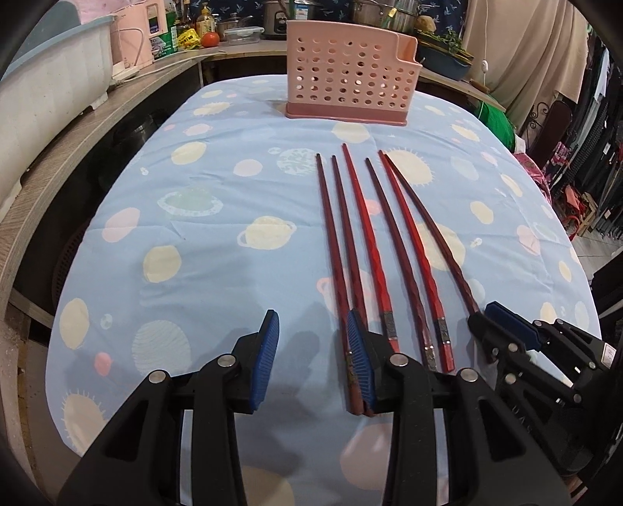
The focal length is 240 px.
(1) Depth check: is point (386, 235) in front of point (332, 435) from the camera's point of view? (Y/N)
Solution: N
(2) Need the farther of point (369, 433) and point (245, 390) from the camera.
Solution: Point (369, 433).
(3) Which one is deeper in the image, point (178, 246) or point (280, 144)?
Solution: The more distant is point (280, 144).
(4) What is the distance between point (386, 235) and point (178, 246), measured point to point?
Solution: Estimated: 7 in.
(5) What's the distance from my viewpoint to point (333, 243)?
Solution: Point (333, 243) sits about 7 in away.
